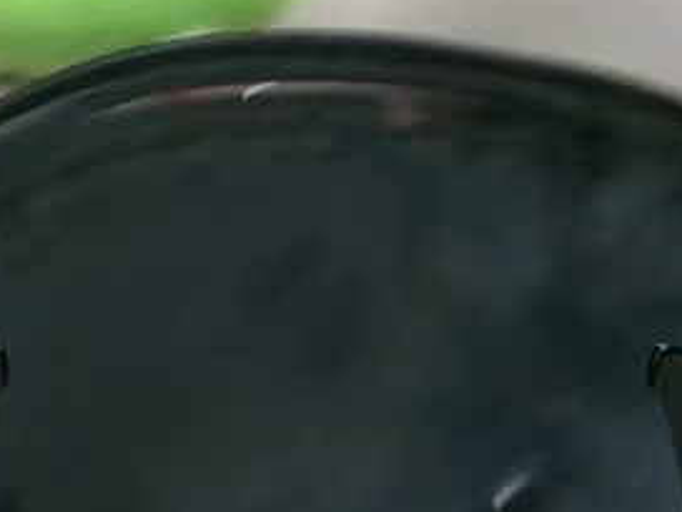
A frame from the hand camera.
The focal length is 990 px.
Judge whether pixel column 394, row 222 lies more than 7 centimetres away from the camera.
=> yes
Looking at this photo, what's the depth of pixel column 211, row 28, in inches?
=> ~8.4 inches
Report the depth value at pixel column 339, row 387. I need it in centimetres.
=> ~13.7 centimetres
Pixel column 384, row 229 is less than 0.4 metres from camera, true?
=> yes
